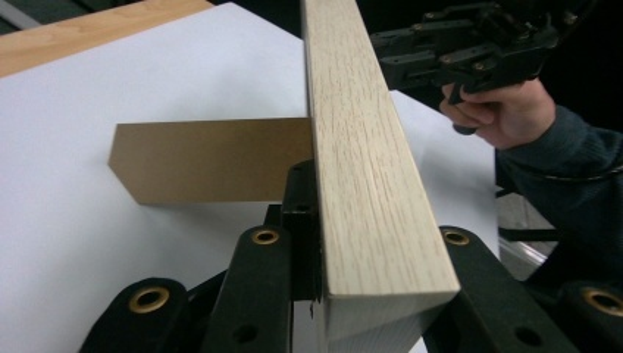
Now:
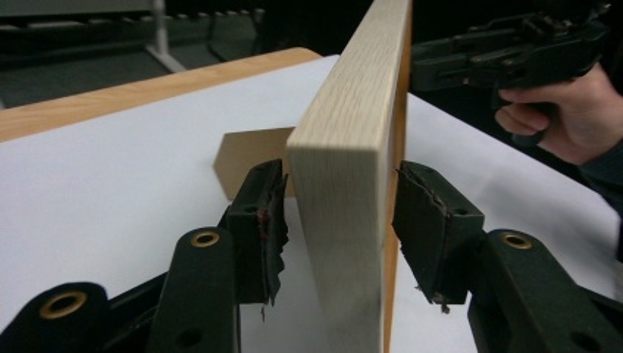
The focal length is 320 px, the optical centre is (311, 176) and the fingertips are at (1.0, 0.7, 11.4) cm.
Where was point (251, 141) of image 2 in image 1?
[156, 135]
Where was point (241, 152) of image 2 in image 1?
[146, 147]
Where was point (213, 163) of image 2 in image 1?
[108, 161]
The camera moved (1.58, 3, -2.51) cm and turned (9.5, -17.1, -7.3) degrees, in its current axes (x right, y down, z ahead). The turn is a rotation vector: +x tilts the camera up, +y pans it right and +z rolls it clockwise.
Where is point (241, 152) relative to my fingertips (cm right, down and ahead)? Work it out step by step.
Match in image 1: (146, 147)
Lens distortion: small
Corrected for the turn = (146, 147) rotated by (-9.5, 17.1, 7.3) degrees = (255, 188)
Parallax in y = 188 − 152 = 36 px
Pixels from centre = 188 − 176 = 12 px
Depth = (focal length × move down − pixels from centre × move ahead) ÷ parallax = (320 × 3 − 12 × (-2.51)) ÷ 36 = (960 − (-30.12)) ÷ 36 = 990.12 ÷ 36 = 27.5 cm
Right of the camera = (x − centre x) × depth ÷ focal length = (241 − 311) × 27.5 ÷ 320 = -6.0 cm
Down from the camera = (y − centre y) × depth ÷ focal length = (152 − 176) × 27.5 ÷ 320 = -2.1 cm
Offset = (right, down, depth) − fingertips = (-6.0, -2.1, 27.5) − (1.0, 0.7, 11.4) = (-7.0, -2.8, 16.1) cm
If I closed now, would that point be between the fingertips? no
